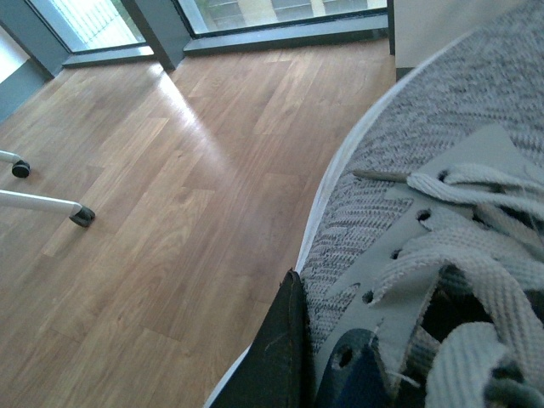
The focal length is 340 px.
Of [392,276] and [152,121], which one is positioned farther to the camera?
[152,121]

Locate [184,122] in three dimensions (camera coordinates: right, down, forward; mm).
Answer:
(-297, -288, 1139)

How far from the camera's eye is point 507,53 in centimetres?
10.8

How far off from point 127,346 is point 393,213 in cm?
72.3

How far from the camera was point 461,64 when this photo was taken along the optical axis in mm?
115

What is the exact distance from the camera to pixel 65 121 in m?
1.52

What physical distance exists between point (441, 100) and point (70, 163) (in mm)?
1383

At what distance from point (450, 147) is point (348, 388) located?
70mm

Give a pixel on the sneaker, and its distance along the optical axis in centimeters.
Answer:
[442,170], 9.0 centimeters

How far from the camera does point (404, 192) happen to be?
9.2 cm

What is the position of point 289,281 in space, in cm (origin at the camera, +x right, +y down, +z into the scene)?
(0.4, 1.9, 8.9)

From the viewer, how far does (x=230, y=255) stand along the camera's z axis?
718 mm

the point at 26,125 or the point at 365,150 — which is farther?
the point at 26,125

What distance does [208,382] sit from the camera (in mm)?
572

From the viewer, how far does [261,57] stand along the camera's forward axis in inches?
49.37

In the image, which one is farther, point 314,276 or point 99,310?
point 99,310

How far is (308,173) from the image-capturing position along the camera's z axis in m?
0.78

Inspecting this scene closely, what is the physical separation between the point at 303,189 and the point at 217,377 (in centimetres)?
41.0
